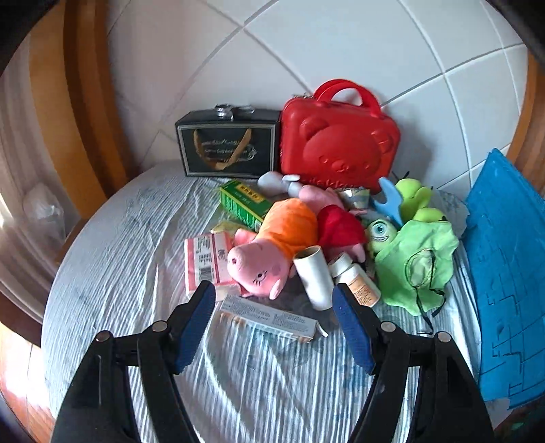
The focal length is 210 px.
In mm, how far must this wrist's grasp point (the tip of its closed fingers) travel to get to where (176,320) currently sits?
66

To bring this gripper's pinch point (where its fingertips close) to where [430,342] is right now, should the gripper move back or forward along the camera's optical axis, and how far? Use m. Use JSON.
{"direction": "back", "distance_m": 0.068}

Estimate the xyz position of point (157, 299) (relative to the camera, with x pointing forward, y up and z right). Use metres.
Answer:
(0.319, -0.123, -0.204)

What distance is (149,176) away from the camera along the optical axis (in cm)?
58.6

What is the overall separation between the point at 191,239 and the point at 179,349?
1.018 feet

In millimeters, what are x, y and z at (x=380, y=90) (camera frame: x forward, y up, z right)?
(428, 389, 303)

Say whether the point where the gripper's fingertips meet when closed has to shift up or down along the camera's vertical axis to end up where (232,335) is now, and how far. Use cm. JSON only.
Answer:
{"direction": "down", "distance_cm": 12.7}

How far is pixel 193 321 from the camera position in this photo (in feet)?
0.28

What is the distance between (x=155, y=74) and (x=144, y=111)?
13.6 cm

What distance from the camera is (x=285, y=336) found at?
0.28 meters

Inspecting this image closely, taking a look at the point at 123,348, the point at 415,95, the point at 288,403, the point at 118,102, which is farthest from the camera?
the point at 118,102

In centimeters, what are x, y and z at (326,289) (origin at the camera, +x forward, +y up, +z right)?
(29.8, -8.9, 8.2)

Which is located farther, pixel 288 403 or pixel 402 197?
pixel 402 197

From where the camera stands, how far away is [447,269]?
0.33m

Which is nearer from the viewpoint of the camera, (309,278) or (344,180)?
(309,278)

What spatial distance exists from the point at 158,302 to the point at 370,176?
0.54 m

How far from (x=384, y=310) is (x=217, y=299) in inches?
11.49

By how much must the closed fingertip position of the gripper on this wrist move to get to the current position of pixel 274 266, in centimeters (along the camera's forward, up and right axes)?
(16.9, -1.7, 0.4)

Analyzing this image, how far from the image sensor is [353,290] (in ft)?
0.97

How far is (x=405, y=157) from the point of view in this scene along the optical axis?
0.56 metres

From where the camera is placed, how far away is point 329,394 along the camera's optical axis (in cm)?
22.9

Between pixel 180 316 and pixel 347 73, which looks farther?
pixel 347 73

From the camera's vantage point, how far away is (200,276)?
0.30 meters

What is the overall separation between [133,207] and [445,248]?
29.59 inches

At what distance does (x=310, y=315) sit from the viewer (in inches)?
12.60

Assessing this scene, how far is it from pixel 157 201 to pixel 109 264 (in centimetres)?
21.6

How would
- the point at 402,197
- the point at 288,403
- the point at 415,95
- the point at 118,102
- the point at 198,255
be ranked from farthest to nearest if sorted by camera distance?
the point at 118,102 → the point at 415,95 → the point at 198,255 → the point at 402,197 → the point at 288,403
